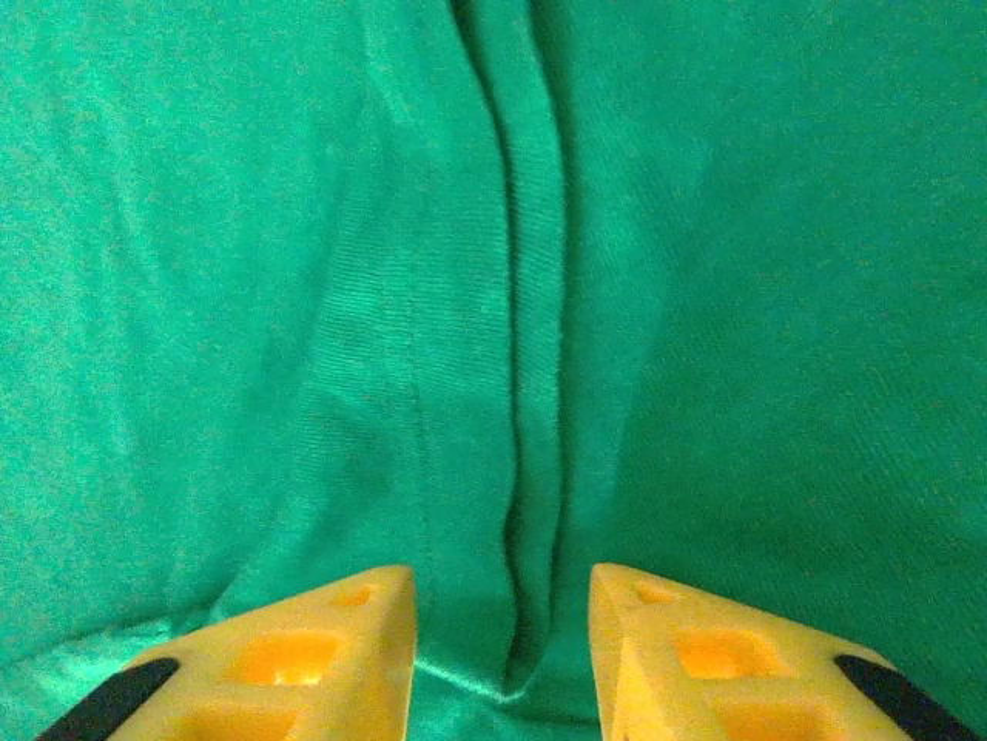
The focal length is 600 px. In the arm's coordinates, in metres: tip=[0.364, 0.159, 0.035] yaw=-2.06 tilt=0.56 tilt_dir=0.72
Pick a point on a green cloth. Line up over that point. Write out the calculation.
Green cloth: pixel (498, 297)
Spot straight below the gripper: (536, 556)
Error right in the picture ≈ -0.008 m
Error up in the picture ≈ 0.045 m
Picture right, in the arm's axes = (cos(yaw), sin(yaw)) = (cos(-2.06), sin(-2.06)) = (-0.470, -0.883)
Picture up, in the arm's axes = (-sin(yaw), cos(yaw)) = (0.883, -0.470)
Move = error right × picture right + error up × picture up = -0.008 × (-0.470, -0.883) + 0.045 × (0.883, -0.470) = (0.043, -0.014) m
Goal = tip + move = (0.364, 0.159) + (0.043, -0.014) = (0.407, 0.145) m
Length of the move = √(0.043² + (-0.014)²) = 0.045 m
Already lined up (within 0.02 m)? 0.045 ≥ 0.02, so no
